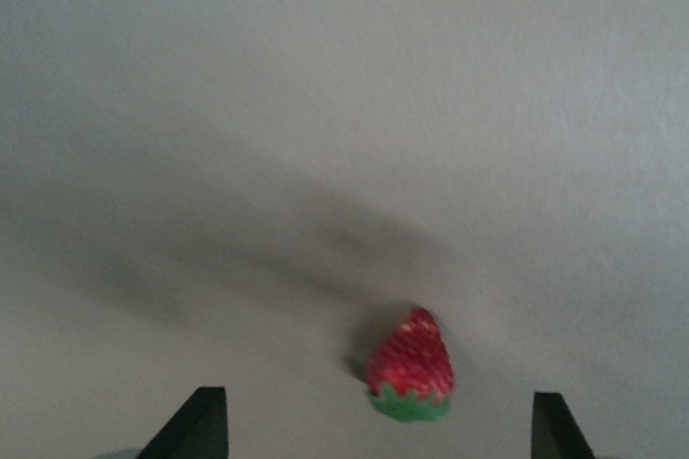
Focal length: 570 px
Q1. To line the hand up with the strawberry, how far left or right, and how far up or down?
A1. Right 0.8 cm, up 0.9 cm

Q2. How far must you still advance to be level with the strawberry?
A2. 1.7 cm

